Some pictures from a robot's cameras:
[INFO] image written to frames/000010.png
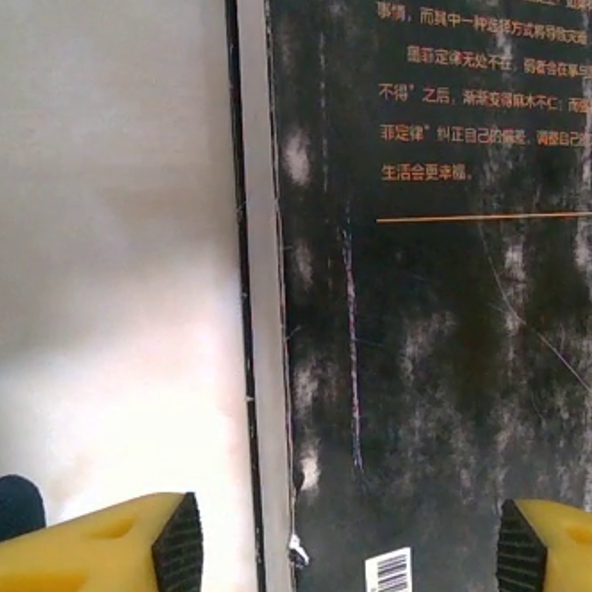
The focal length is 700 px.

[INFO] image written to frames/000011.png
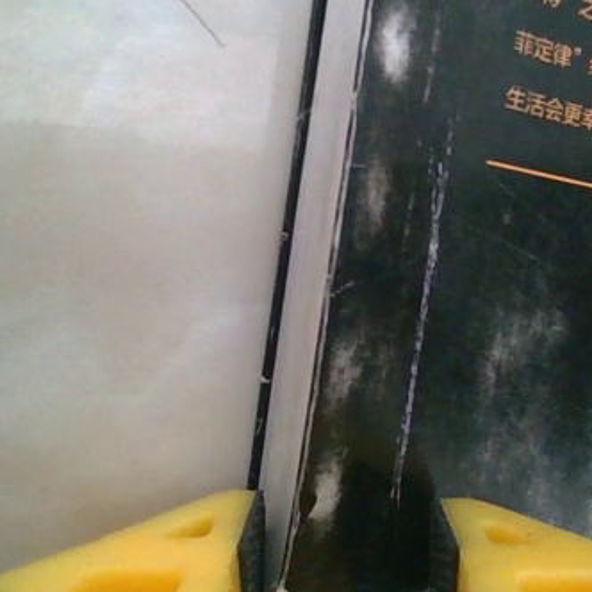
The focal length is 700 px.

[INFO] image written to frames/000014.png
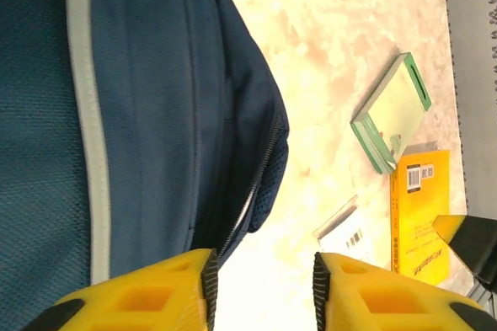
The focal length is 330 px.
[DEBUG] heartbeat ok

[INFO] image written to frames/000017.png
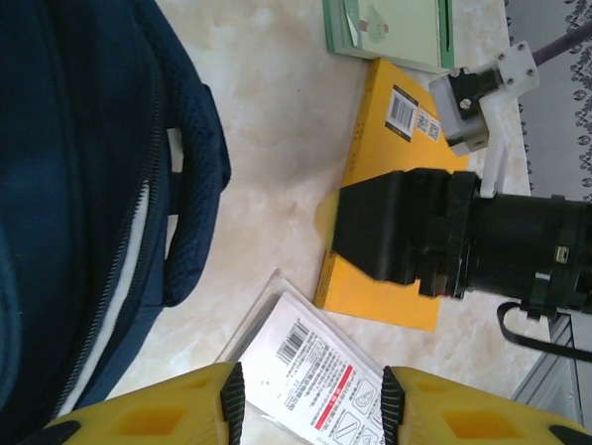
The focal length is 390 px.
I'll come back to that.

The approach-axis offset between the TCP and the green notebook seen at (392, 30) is 32.0 centimeters.
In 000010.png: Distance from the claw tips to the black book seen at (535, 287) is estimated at 7.4 centimeters.
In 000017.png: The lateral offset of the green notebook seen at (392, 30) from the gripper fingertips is 6.8 centimeters right.
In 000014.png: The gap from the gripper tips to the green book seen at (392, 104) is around 38.5 centimeters.
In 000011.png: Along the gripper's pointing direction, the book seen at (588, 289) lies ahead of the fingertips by 2.1 centimeters.
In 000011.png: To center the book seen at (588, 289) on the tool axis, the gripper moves 3.4 centimeters right and 2.6 centimeters up.
